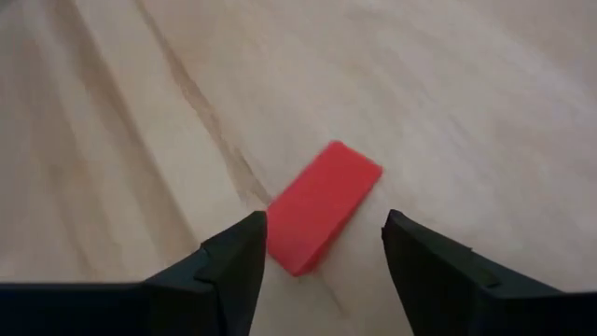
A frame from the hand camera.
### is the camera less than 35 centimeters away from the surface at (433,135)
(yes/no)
Yes

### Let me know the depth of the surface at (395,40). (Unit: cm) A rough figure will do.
16 centimeters

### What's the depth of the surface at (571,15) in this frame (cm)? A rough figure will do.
14 centimeters

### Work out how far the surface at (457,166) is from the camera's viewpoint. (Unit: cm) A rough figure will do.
14 centimeters

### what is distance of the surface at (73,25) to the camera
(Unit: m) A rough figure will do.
0.24 meters

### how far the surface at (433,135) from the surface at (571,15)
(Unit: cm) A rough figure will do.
8 centimeters

